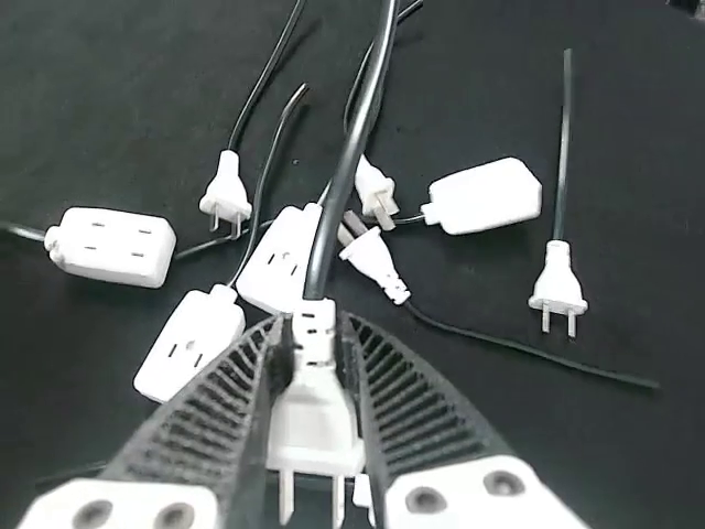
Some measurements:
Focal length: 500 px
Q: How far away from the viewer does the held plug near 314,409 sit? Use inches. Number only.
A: 5.0
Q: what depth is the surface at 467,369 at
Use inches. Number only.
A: 9.4
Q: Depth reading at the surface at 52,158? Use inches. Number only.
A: 10.6
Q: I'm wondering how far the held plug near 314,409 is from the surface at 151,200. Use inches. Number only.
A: 7.3
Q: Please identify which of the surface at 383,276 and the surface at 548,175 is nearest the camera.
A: surface at 383,276
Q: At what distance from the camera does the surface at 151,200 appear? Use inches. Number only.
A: 10.4
